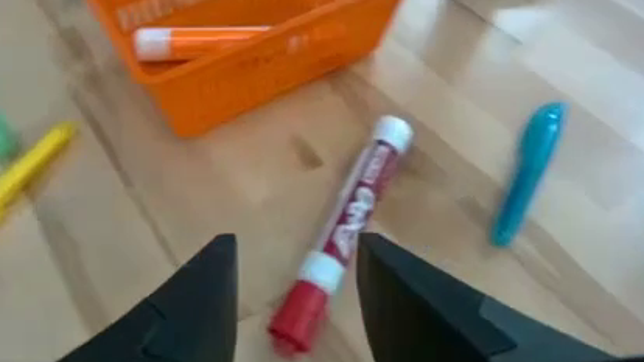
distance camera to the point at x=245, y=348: 0.21 meters.
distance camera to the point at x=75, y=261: 0.22 meters.
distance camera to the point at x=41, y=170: 0.24 meters.
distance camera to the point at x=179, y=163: 0.25 meters.
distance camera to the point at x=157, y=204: 0.24 meters.
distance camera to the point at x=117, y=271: 0.22 meters.
